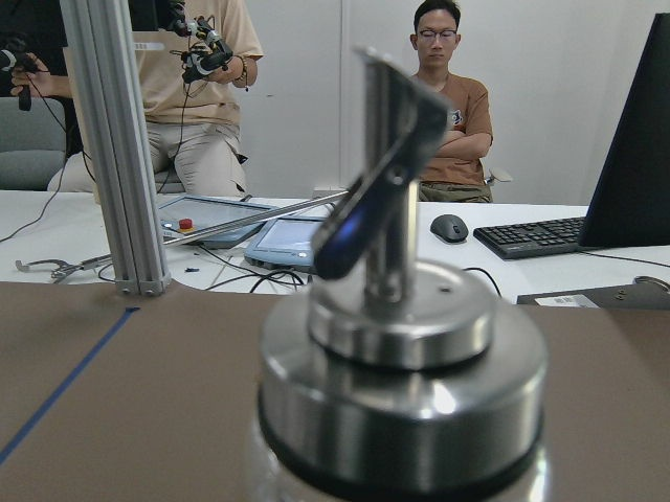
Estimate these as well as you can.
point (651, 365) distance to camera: 52.2 cm
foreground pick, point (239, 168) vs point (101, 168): point (101, 168)
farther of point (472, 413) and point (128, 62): point (128, 62)
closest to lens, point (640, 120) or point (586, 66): point (640, 120)
